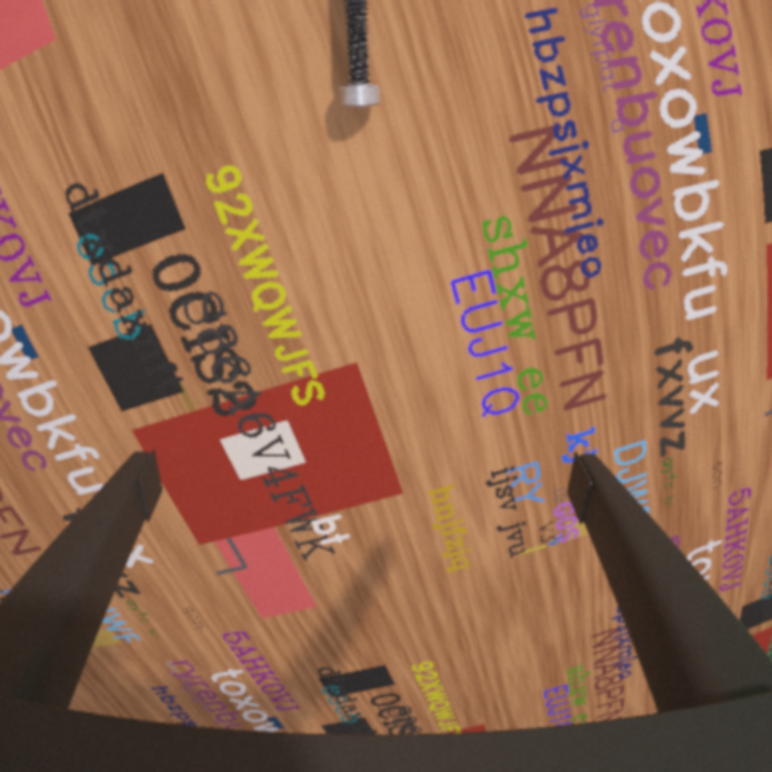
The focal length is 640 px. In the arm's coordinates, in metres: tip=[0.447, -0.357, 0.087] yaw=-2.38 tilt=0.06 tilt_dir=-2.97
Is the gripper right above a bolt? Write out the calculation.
Bolt: at (357, 58)
Going straight down, the gripper lands at: (355, 345)
Error right in the image ≈ 0.000 m
Error up in the image ≈ 0.100 m
Image right, in the arm's axes = (cos(yaw), sin(yaw)) = (cos(-2.38), sin(-2.38)) = (-0.724, -0.690)
Image up, in the arm's axes = (-sin(yaw), cos(yaw)) = (0.690, -0.724)
Move = error right × image right + error up × image up = 0.000 × (-0.724, -0.690) + 0.100 × (0.690, -0.724) = (0.069, -0.072) m
Target = tip + move = (0.447, -0.357) + (0.069, -0.072) = (0.516, -0.429) m
Length of the move = √(0.069² + (-0.072)²) = 0.100 m
Lined up (within 0.02 m)? 0.100 ≥ 0.02, so no
